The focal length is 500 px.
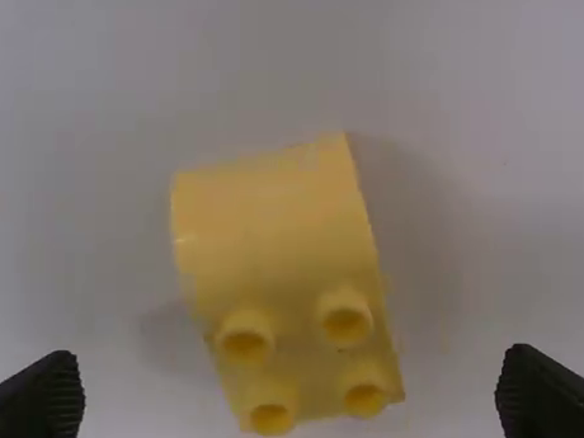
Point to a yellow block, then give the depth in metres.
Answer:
(285,255), 0.080 metres

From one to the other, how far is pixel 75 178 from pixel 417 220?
68 millimetres

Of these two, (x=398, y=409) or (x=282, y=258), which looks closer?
(x=282, y=258)

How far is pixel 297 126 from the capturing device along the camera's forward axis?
0.092m

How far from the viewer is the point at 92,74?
87 mm

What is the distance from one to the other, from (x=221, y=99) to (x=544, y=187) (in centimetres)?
6.6

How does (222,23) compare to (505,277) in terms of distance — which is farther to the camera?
(505,277)

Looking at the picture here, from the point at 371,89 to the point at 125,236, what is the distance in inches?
2.25

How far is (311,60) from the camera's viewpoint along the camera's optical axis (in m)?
0.087

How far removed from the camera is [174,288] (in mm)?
108

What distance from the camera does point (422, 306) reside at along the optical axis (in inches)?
4.42

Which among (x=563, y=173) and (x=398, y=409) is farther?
(x=398, y=409)

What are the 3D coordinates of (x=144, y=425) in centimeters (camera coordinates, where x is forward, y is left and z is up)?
(12.7, 3.7, -5.2)

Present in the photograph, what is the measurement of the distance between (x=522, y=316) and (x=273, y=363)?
0.203 feet

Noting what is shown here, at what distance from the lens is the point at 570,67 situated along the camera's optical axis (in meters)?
0.088

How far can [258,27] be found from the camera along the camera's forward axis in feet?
0.275

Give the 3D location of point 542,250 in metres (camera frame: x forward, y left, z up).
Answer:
(0.106, -0.054, -0.007)

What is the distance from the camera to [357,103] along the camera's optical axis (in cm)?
9.0
